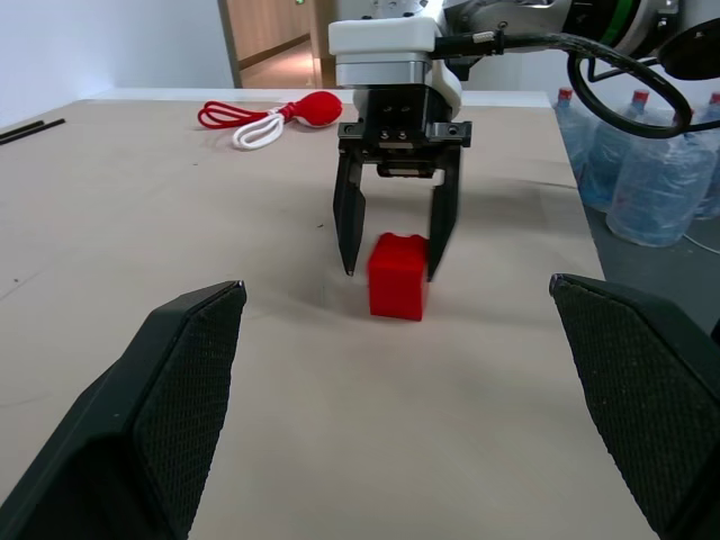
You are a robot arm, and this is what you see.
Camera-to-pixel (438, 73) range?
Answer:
23.0 centimeters.
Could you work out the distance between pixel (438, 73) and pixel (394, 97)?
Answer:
2.5 centimeters.
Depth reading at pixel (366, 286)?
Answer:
27.5 centimeters.
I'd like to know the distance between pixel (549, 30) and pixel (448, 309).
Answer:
18.4 centimeters.
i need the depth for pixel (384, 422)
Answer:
19.6 centimeters.
